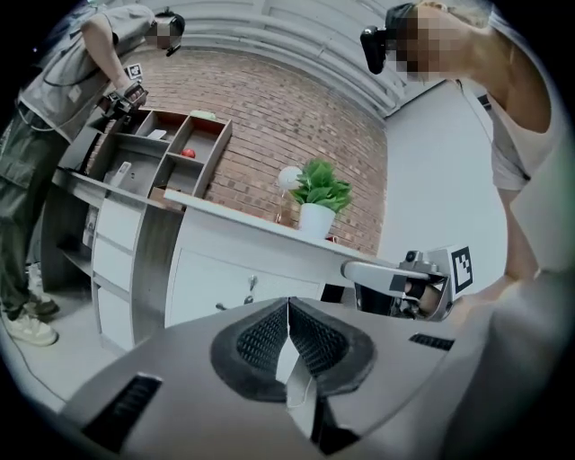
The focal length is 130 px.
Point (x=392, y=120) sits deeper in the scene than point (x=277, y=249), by 94.4cm.
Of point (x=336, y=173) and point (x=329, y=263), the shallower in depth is point (x=329, y=263).
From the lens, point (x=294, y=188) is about 63.1cm away.
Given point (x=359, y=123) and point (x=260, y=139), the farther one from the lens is point (x=359, y=123).
